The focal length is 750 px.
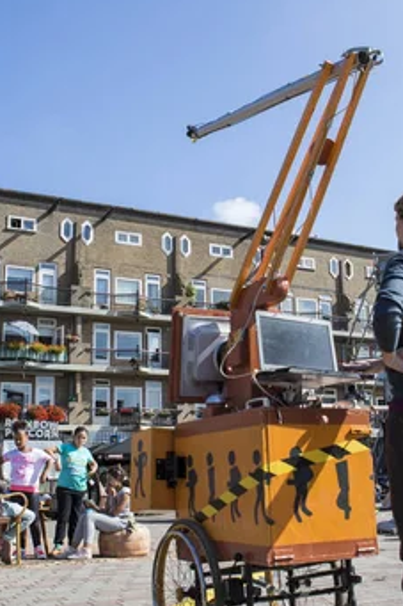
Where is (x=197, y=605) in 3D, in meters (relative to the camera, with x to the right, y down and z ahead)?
(-0.02, 1.53, 3.77)

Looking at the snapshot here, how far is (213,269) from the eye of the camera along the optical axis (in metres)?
44.3

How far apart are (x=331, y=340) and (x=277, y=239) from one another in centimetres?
91

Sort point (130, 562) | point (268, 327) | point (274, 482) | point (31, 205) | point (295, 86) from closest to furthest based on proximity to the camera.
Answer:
point (274, 482) < point (268, 327) < point (295, 86) < point (130, 562) < point (31, 205)

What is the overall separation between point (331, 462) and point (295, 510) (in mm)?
311

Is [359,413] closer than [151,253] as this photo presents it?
Yes

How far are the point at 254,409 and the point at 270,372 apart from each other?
497 millimetres

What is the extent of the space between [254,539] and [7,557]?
6.97 metres

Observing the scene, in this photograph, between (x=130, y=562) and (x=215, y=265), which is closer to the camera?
(x=130, y=562)

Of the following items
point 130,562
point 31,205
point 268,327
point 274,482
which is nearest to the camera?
point 274,482

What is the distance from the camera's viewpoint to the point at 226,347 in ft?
15.3

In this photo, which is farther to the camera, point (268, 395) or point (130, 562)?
point (130, 562)

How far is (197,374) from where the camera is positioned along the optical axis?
186 inches

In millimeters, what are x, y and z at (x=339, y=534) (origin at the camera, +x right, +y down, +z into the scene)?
(674, 1123, 3599)

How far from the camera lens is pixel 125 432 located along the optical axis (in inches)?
1537

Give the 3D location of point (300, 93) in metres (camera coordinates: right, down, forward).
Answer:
(0.72, -1.51, 5.37)

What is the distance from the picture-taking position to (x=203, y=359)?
473 cm

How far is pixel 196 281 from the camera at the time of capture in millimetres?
43541

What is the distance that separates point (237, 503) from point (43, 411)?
115 ft

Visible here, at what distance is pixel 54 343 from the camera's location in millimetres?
40081

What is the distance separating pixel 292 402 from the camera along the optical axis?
4158 mm

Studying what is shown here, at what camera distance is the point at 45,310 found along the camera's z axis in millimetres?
39293

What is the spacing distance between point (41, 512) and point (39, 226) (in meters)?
31.1
